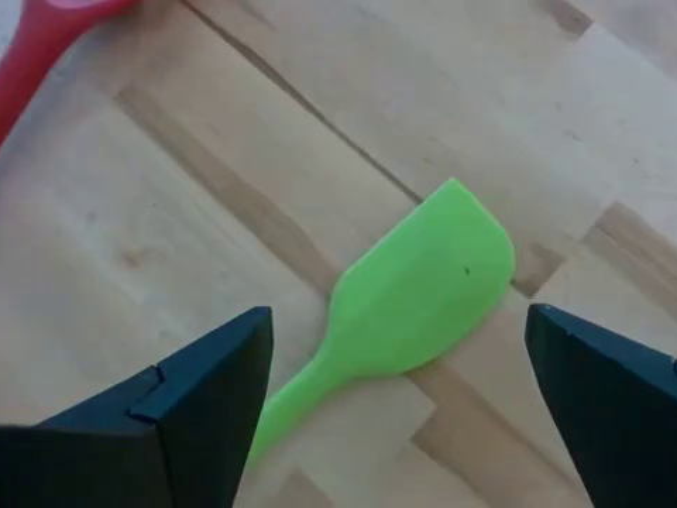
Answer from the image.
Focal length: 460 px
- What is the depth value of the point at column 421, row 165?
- 0.151 metres.
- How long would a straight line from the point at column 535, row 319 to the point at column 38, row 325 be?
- 0.158 metres.
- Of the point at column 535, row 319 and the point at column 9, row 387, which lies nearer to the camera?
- The point at column 535, row 319.
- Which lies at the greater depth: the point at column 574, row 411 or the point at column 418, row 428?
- The point at column 418, row 428.
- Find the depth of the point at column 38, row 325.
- 0.161 metres.
